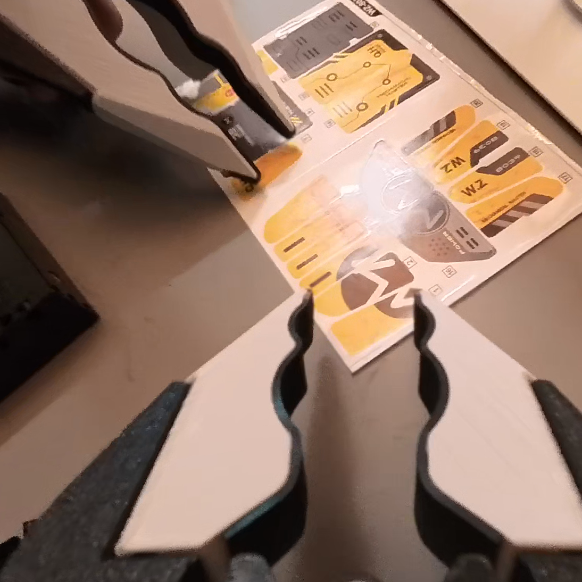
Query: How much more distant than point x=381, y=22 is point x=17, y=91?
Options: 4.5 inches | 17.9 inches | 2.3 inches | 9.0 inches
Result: 2.3 inches
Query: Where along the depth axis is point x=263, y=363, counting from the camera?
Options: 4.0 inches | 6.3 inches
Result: 4.0 inches
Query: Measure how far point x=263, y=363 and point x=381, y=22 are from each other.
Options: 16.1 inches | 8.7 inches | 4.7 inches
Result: 8.7 inches
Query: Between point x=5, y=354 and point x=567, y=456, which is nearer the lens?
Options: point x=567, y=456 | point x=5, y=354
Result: point x=567, y=456
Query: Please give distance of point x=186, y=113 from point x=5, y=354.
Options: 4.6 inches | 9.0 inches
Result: 4.6 inches
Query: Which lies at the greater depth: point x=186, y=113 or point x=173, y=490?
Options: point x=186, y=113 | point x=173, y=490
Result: point x=186, y=113
